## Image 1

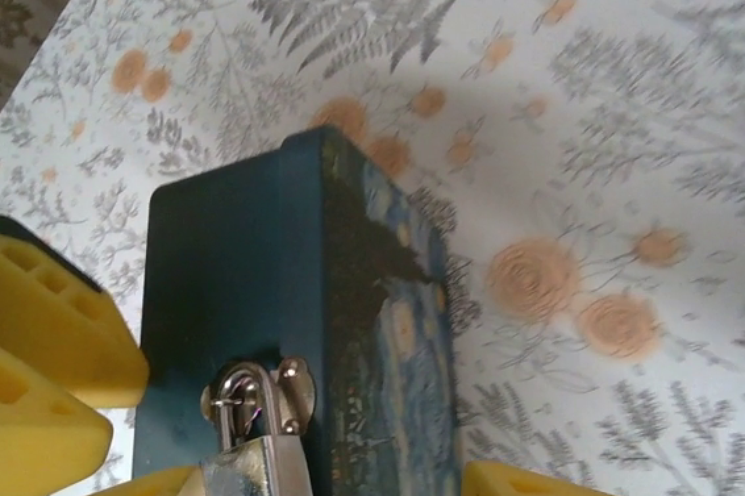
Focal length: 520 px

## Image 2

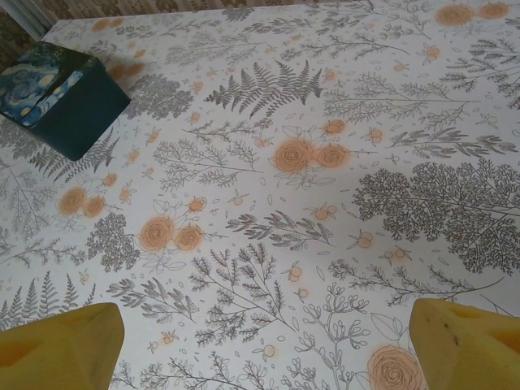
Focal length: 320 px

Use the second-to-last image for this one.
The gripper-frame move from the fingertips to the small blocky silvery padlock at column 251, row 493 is 1.9 centimeters to the left, 2.6 centimeters down and 2.3 centimeters forward.
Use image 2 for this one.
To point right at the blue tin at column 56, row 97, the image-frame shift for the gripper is up.
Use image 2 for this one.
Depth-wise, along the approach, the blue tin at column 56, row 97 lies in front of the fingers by 34.1 centimeters.
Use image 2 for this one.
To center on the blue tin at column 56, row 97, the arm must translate left.
